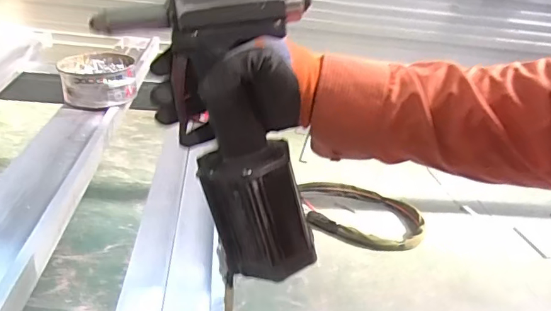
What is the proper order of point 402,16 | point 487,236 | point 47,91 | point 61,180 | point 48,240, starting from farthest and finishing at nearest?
point 402,16
point 487,236
point 47,91
point 61,180
point 48,240

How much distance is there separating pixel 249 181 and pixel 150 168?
5.749ft

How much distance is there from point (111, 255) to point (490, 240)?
1500 millimetres

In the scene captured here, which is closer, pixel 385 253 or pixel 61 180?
pixel 61 180

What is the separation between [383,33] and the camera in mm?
2557

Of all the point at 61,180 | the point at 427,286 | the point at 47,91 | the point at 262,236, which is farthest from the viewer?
the point at 427,286

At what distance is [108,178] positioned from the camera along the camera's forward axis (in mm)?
1908

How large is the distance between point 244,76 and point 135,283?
1.020ft

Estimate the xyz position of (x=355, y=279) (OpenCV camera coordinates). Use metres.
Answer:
(0.262, 0.408, 1.553)

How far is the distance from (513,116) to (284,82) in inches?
7.29

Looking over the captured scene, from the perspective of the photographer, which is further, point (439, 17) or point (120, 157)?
point (439, 17)

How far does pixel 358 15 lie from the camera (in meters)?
2.463

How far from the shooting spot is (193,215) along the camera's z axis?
0.671 m

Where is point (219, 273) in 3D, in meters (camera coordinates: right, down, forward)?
(-0.065, 0.135, 0.531)

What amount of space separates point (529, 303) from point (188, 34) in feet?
5.756

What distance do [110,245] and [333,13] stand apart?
1605 mm

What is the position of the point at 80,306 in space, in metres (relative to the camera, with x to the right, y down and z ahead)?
(-0.540, 0.418, 1.254)

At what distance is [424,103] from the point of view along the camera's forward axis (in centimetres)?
40.3

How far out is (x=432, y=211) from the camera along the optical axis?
6.701 feet

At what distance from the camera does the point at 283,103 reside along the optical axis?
16.52 inches

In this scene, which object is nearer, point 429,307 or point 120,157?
point 429,307

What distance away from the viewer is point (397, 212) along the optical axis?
2.007 metres

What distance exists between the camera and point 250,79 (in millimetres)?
390
